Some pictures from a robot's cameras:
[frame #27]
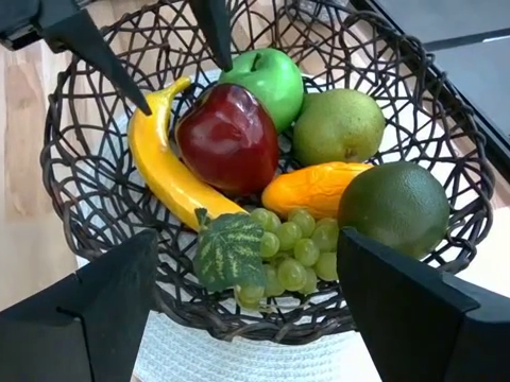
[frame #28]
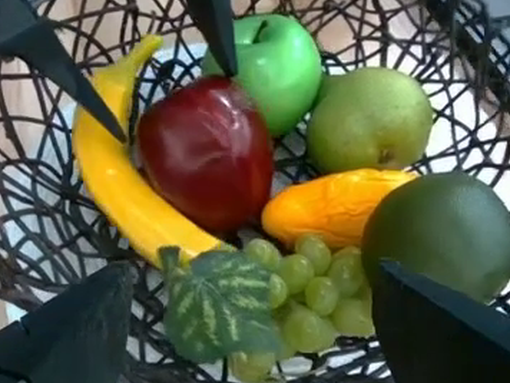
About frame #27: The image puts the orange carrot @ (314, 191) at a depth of 26.9 centimetres.
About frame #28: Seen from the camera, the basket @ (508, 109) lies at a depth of 42.0 centimetres.
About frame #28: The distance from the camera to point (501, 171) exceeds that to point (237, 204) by 11.8 centimetres.
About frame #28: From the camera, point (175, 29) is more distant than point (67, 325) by 32.0 centimetres.
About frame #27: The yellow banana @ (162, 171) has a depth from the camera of 27.2 centimetres.
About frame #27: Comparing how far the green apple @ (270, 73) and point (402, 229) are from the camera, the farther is the green apple @ (270, 73).
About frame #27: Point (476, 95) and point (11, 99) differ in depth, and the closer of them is point (11, 99).
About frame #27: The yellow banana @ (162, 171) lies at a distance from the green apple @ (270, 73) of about 12.5 centimetres.
